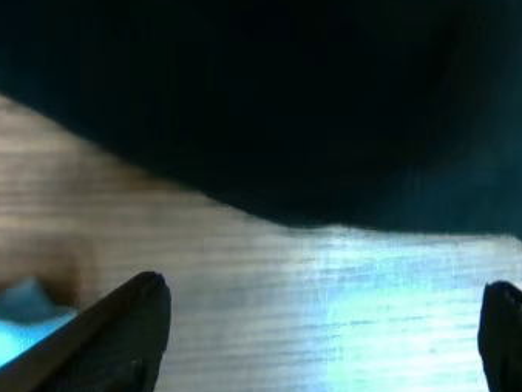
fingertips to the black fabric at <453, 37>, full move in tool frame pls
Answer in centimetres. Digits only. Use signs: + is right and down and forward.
3, -4, 4
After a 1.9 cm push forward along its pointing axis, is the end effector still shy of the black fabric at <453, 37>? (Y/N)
Y
